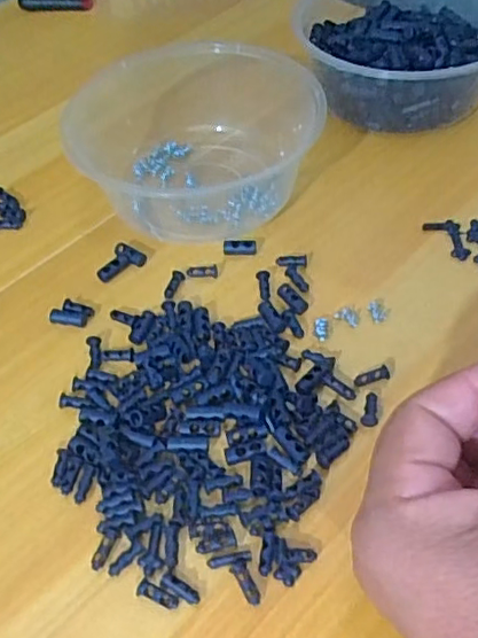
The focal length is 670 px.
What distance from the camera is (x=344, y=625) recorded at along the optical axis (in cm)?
24.6

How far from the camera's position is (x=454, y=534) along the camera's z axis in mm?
169

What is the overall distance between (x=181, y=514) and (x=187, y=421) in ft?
0.146

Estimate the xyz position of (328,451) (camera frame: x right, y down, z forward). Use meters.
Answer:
(0.039, 0.058, 0.289)

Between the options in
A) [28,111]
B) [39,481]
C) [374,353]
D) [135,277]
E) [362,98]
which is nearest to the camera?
[39,481]

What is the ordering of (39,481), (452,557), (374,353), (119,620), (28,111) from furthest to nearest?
(28,111), (374,353), (39,481), (119,620), (452,557)

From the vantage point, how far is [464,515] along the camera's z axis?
17.2 cm

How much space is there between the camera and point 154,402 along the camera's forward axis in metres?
0.308

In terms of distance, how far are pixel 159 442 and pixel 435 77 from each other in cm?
25.9

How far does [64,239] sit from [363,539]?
26.9cm

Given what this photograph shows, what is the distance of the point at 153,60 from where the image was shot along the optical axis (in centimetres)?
41.5

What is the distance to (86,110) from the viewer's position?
1.354 feet

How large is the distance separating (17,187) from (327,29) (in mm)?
229

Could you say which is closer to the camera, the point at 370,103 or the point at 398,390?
the point at 398,390

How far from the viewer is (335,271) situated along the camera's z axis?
366mm

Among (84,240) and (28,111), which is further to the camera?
(28,111)

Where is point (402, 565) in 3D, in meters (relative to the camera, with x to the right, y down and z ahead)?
(0.043, 0.064, 0.172)

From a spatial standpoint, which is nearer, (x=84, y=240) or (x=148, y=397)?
(x=148, y=397)

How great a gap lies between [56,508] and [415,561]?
0.546 feet

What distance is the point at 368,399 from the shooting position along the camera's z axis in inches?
12.02

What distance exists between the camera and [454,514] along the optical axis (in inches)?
6.78

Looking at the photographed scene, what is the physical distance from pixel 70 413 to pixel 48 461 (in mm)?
25

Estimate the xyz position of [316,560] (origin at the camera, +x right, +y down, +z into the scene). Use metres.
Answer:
(0.031, 0.096, 0.261)
